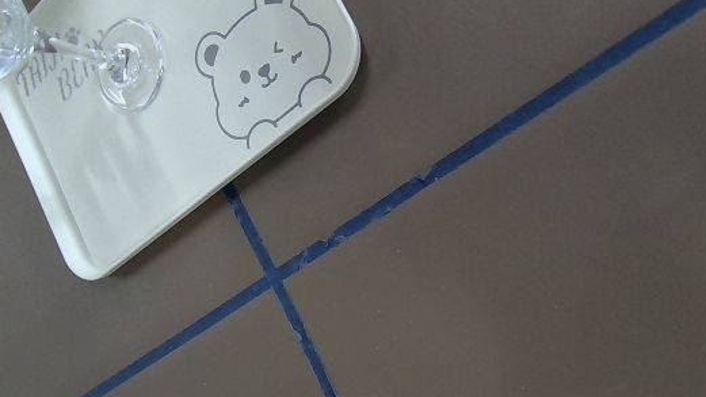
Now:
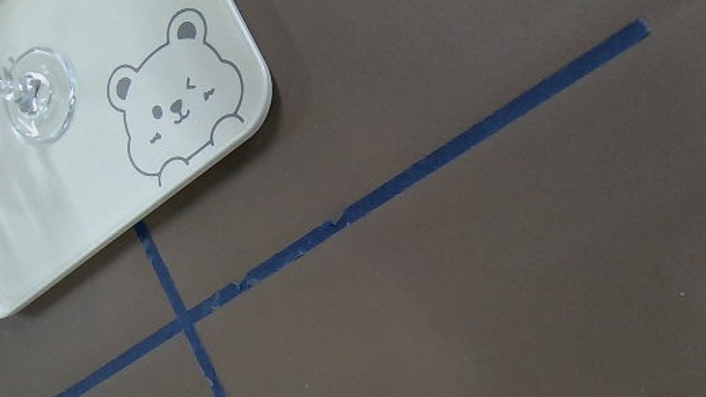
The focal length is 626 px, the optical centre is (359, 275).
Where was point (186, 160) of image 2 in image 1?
[274, 122]
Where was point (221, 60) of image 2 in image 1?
[308, 23]
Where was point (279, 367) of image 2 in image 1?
[367, 320]
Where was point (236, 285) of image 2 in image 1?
[324, 242]
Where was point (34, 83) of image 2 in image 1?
[125, 52]
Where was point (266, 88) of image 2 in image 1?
[354, 49]
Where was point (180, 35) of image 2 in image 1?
[268, 1]
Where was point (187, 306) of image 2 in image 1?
[276, 264]
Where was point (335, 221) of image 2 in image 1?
[423, 177]
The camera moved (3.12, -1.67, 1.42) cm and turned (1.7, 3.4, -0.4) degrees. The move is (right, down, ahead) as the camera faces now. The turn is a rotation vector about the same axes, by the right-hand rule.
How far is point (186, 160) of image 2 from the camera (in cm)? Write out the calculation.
In image 1: (274, 122)
Lens distortion: small
With the camera's turn undone = (274, 122) rotated by (-1.7, -3.4, 0.4) degrees = (238, 139)
Parallax in x = 238 - 186 = 52 px
Pixels from centre = 238 - 359 = -121 px
Depth = (focal length * move right - pixels from centre * move ahead) / parallax = (626 * 3.12 - (-121) * 1.42) / 52 = (1953.12 - (-171.82)) / 52 = 2124.94 / 52 = 40.9 cm
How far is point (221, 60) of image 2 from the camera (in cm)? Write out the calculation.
In image 1: (308, 23)
Lens distortion: small
With the camera's turn undone = (308, 23) rotated by (-1.7, -3.4, 0.4) degrees = (273, 42)
Parallax in x = 273 - 221 = 52 px
Pixels from centre = 273 - 359 = -86 px
Depth = (focal length * move right - pixels from centre * move ahead) / parallax = (626 * 3.12 - (-86) * 1.42) / 52 = (1953.12 - (-122.12)) / 52 = 2075.24 / 52 = 39.9 cm
